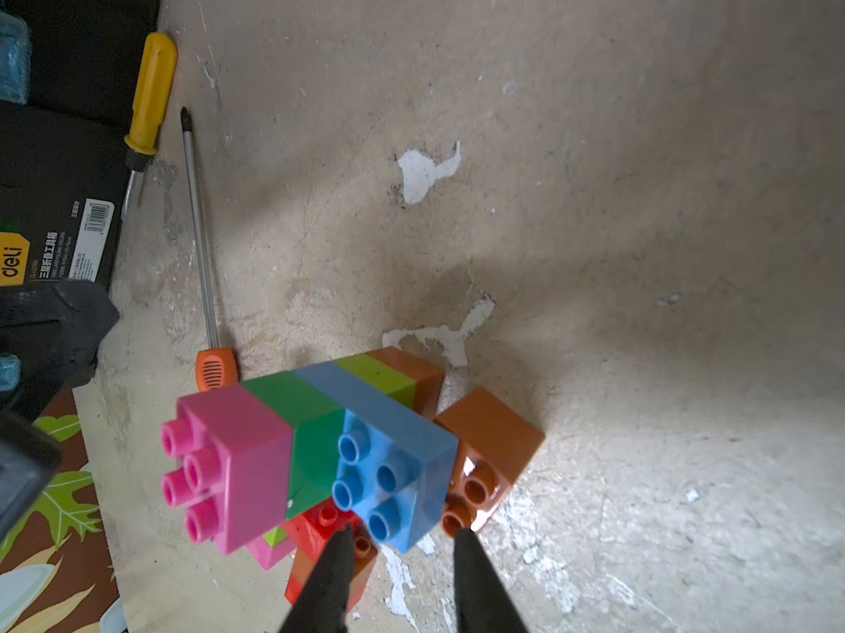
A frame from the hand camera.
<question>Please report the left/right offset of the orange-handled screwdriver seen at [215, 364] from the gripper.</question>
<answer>left: 121 millimetres</answer>
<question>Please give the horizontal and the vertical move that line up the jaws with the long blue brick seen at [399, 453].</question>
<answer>left: 1 millimetre; up: 11 millimetres</answer>
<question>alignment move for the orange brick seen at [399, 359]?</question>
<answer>left: 1 millimetre; up: 4 millimetres</answer>
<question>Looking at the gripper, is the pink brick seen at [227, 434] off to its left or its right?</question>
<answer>left</answer>
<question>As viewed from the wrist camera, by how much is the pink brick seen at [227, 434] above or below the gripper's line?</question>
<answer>up: 21 millimetres</answer>
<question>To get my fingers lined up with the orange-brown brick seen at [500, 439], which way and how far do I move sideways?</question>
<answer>right: 35 millimetres</answer>
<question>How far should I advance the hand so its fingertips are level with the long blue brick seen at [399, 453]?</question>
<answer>around 21 millimetres</answer>
